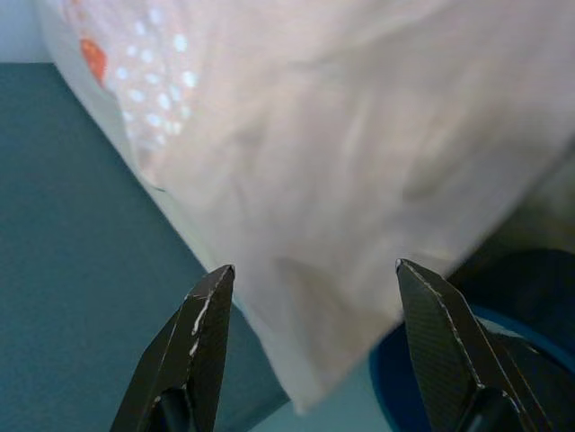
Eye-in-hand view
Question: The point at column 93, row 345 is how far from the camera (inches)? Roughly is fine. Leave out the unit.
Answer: 17

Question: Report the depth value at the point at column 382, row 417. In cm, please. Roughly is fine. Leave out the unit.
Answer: 52

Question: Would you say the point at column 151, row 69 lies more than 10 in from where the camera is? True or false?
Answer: False

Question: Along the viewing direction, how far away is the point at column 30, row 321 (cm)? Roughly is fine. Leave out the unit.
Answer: 43

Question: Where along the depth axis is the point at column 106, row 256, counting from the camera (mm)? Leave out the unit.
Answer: 516

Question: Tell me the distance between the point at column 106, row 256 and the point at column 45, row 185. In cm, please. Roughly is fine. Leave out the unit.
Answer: 19

